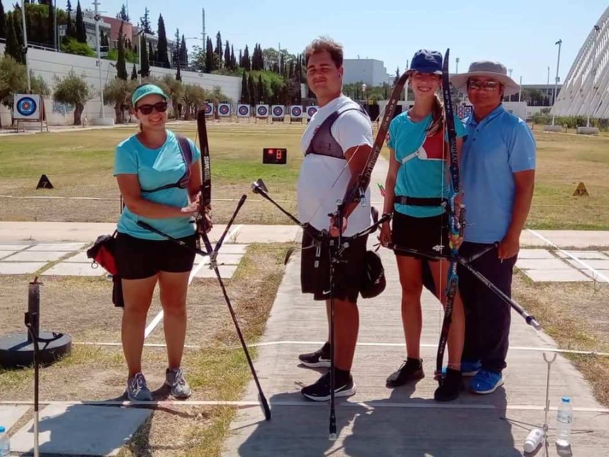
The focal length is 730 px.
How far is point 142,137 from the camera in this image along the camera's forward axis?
386 centimetres

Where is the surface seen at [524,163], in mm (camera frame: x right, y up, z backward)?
(1142, 340, -3709)

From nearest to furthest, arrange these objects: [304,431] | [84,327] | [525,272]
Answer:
1. [304,431]
2. [84,327]
3. [525,272]

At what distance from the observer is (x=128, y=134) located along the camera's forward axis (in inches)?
1812

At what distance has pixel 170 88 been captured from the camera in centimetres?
8078

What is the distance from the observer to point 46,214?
11.4 m

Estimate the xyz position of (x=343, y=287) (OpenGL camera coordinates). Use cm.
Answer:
(21, -31, -386)

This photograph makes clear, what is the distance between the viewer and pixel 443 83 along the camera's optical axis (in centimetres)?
360

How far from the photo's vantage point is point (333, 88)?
3.82 m

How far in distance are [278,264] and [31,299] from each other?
3952 millimetres

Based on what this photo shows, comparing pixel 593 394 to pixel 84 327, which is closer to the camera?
pixel 593 394

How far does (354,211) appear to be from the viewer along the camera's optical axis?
381cm

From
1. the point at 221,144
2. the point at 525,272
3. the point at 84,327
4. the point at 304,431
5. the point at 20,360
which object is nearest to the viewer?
the point at 304,431

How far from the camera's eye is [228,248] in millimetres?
8577

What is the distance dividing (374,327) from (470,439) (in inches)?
78.9

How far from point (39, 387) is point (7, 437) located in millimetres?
1140

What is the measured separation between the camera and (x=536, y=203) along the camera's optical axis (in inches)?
531

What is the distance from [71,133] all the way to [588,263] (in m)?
42.9

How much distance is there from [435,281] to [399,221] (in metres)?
0.41

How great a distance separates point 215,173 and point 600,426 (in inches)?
634

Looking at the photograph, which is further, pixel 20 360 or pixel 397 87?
pixel 20 360

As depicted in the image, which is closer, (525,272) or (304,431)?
(304,431)

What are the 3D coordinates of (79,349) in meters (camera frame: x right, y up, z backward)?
(-1.48, -0.80, -4.89)
